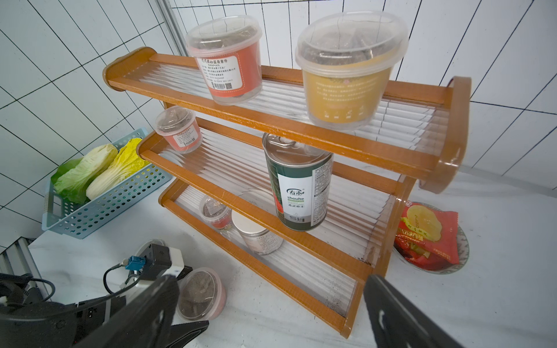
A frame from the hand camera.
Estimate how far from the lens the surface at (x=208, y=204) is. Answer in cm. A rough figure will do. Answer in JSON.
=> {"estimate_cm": 42}
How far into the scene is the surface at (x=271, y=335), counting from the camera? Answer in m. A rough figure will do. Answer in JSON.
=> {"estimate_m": 0.33}
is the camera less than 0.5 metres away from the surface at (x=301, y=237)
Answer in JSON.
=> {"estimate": true}
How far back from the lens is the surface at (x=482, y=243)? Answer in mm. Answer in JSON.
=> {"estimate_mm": 360}
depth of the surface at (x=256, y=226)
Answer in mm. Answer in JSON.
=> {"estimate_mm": 327}
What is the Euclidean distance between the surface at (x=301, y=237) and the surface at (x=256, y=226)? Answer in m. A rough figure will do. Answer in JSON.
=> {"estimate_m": 0.09}
